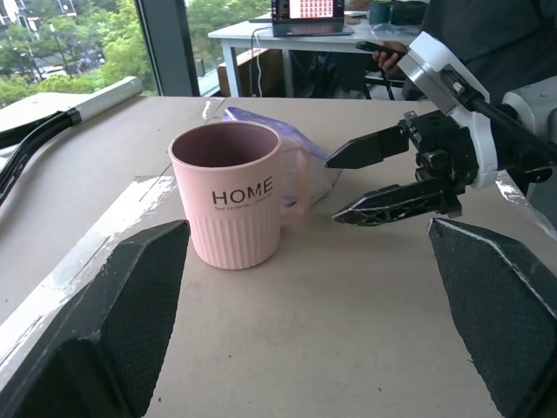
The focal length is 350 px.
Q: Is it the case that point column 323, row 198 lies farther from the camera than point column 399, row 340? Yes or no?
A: yes
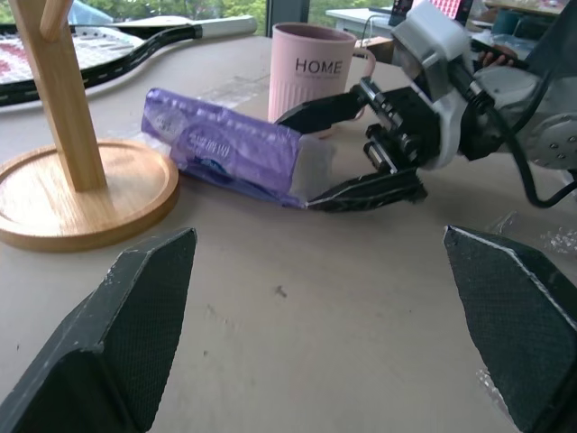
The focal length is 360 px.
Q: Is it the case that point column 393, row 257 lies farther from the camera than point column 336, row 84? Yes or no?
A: no
